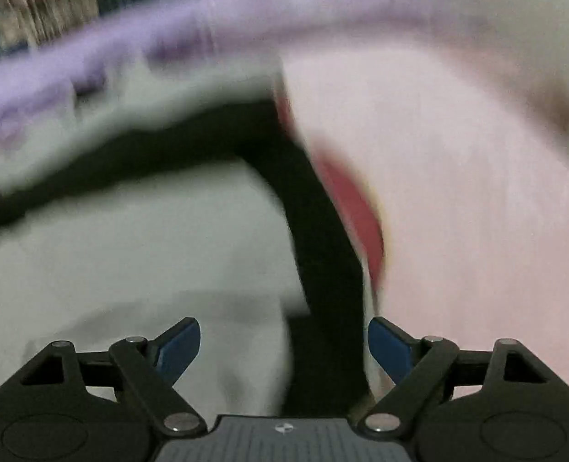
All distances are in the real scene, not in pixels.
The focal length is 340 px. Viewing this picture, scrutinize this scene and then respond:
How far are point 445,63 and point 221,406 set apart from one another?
0.596m

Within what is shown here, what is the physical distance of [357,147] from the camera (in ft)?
1.129

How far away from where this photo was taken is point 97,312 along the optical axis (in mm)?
242

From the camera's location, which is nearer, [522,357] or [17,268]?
[522,357]

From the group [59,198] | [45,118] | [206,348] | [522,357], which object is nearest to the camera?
[522,357]

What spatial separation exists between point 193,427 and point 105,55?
776 mm

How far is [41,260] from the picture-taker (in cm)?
29.7

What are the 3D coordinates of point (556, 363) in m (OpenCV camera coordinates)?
(0.207, 0.099, 0.181)

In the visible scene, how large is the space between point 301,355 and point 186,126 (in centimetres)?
29.7

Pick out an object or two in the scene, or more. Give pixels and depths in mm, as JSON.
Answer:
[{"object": "garment", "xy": [121, 233], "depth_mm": 301}, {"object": "duvet", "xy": [143, 41], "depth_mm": 576}, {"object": "sheet", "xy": [487, 188], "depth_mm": 290}]

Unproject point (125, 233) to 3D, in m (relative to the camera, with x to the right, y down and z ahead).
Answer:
(-0.152, 0.002, 0.300)

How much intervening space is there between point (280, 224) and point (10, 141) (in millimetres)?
663

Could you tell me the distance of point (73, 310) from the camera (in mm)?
248

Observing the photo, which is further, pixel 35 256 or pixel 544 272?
pixel 35 256

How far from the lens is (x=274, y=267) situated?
241mm

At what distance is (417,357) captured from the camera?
92 mm

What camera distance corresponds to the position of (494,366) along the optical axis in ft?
0.227

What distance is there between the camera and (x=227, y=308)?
0.223 metres
